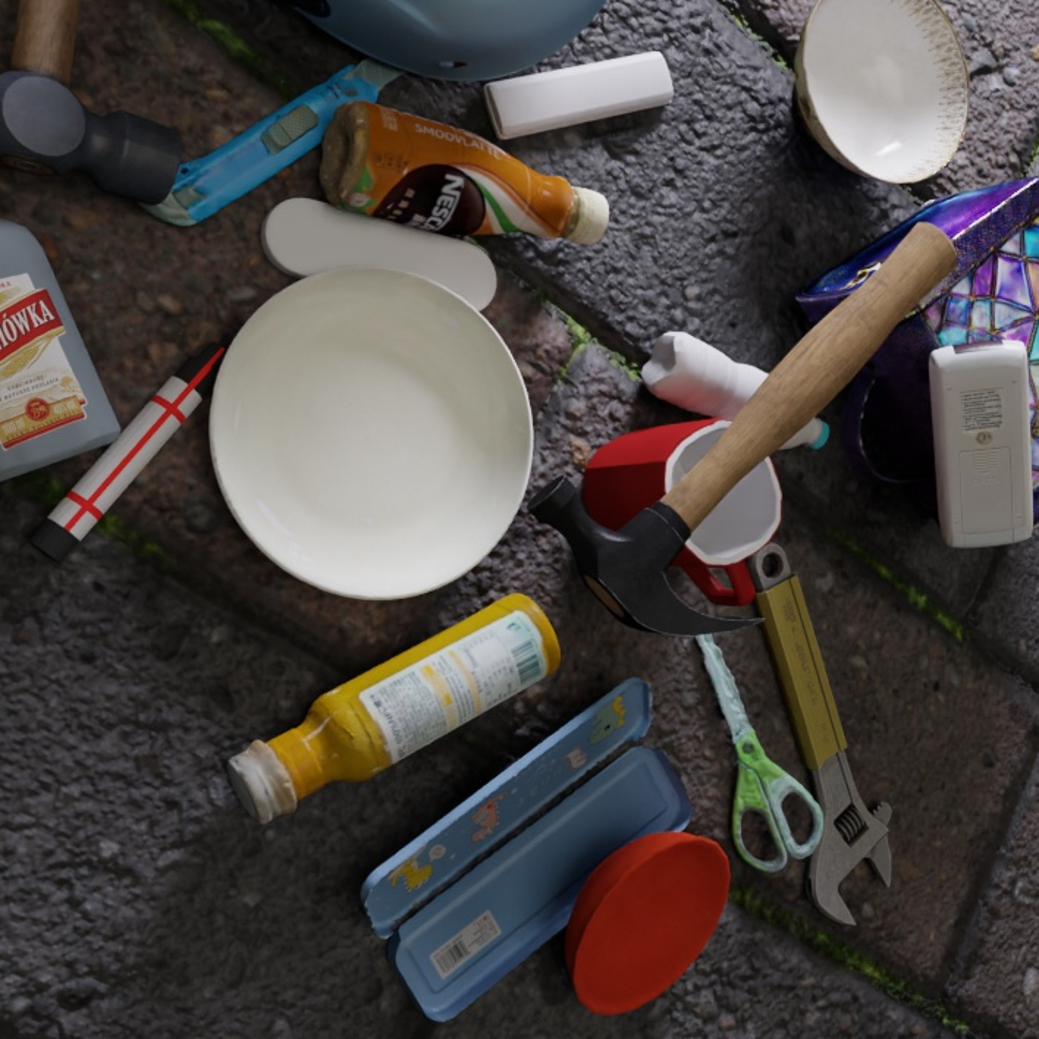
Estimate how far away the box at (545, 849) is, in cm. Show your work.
Edge pixels: (391, 962), (664, 754)
True size parallel to the image plane ≈ 20.3 cm
Apparent size = sqrt((664 - 391)^2 + (962 - 754)^2) = 343 px
Focal length ≈ 1350 px
Distance = focal length * true size / apparent size = 1350 * 20.3 / 343 = 79.9 cm
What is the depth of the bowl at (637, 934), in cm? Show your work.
Edge pixels: (719, 844), (573, 990)
True size parallel to the image plane ≈ 12.5 cm
Apparent size = sqrt((719 - 573)^2 + (990 - 844)^2) = 206 px
Distance = focal length * true size / apparent size = 1350 * 12.5 / 206 = 81.9 cm
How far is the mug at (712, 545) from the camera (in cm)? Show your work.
Edge pixels: (583, 471), (756, 592)
True size parallel to the image plane ≈ 12.9 cm
Apparent size = sqrt((756 - 583)^2 + (592 - 471)^2) = 211 px
Distance = focal length * true size / apparent size = 1350 * 12.9 / 211 = 82.5 cm
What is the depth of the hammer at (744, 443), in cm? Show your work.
Edge pixels: (546, 525), (950, 240)
True size parallel to the image plane ≈ 28.3 cm
Apparent size = sqrt((950 - 546)^2 + (525 - 240)^2) = 494 px
Distance = focal length * true size / apparent size = 1350 * 28.3 / 494 = 77.3 cm
